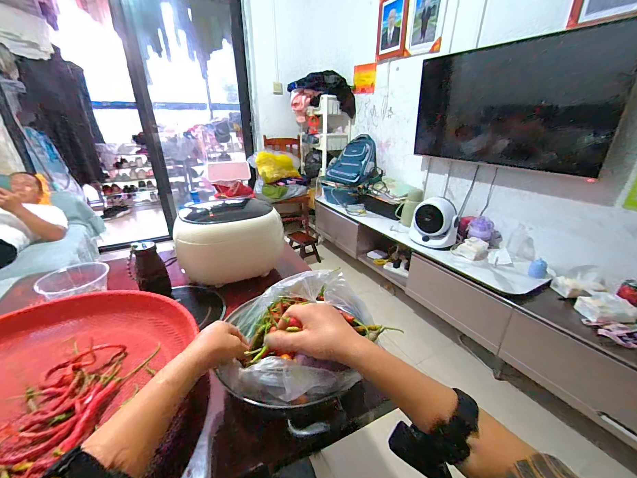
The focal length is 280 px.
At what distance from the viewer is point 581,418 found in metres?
1.031

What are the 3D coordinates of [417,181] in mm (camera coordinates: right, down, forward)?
(683, -395, 1909)

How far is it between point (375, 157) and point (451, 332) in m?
1.332

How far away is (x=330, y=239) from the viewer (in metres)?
2.354

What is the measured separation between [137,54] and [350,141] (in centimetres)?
172.1

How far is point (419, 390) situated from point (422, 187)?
69.37 inches

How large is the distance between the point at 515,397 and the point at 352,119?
6.748 ft

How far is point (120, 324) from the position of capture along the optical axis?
56.0 cm

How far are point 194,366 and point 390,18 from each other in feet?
7.229

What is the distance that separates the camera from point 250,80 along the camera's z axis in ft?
8.049

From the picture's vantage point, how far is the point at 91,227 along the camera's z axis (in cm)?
196.1

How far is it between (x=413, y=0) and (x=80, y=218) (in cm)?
252.6

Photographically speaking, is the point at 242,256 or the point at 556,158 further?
the point at 556,158

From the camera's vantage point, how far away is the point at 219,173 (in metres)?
2.528

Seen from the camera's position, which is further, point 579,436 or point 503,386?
point 503,386

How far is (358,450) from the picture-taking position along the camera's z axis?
934mm

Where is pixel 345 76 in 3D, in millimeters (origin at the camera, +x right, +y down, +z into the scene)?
(226, -1347, 2287)

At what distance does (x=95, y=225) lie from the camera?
6.614 ft

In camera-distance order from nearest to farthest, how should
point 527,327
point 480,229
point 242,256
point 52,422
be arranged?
point 52,422 < point 242,256 < point 527,327 < point 480,229

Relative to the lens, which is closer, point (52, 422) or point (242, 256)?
point (52, 422)

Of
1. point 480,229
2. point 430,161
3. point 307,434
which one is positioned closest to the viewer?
point 307,434

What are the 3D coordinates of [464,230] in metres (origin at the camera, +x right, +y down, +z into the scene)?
(0.831, -0.048, 1.570)

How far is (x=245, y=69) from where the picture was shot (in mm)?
2433
